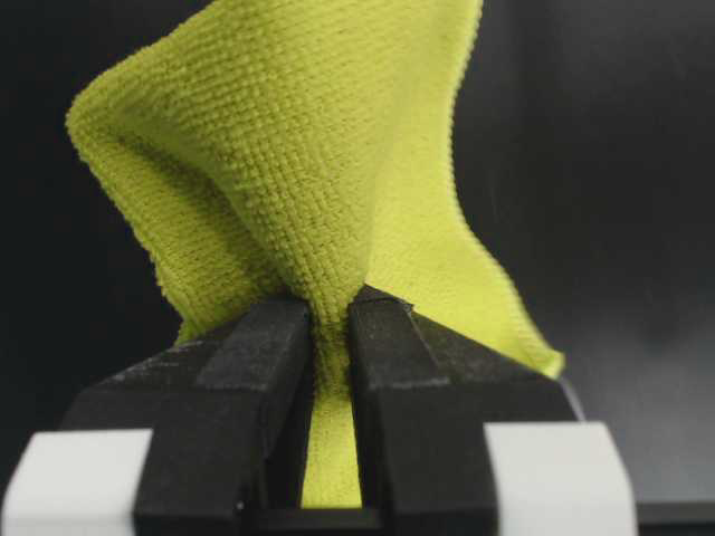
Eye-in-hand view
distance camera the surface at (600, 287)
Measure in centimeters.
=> About 32.9 cm from the camera.
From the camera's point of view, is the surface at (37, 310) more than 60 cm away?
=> No
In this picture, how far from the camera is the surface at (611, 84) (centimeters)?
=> Roughly 31.8 cm from the viewpoint.
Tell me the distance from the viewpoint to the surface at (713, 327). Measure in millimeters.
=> Somewhere near 327 mm.
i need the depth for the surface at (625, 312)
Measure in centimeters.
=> I'd say 32.9 cm.
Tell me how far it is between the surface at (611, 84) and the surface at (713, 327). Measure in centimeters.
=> Straight line: 12.2 cm.
